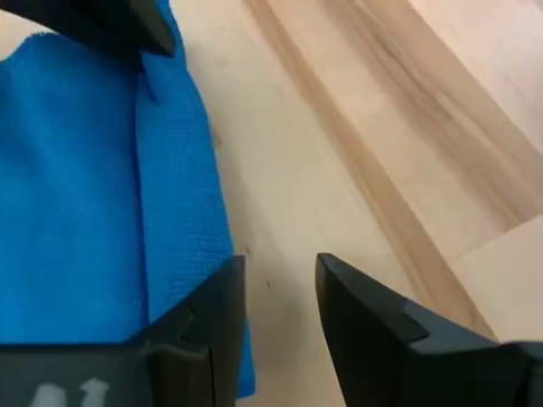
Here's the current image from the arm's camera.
Between the spot at pixel x=481, y=299 and the spot at pixel x=249, y=54, which is at greater depth?

The spot at pixel x=249, y=54

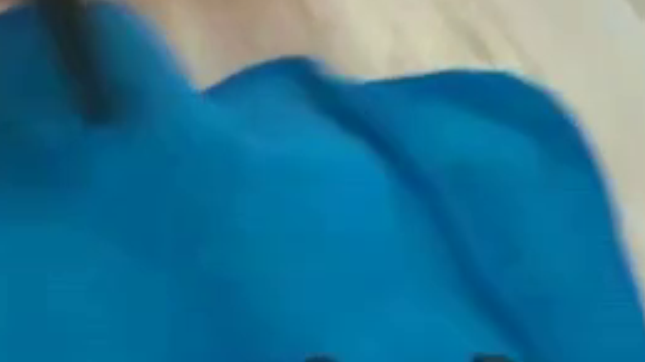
Between the spot at pixel x=497, y=209 and the spot at pixel x=609, y=11, which is at greater depth?

The spot at pixel x=609, y=11

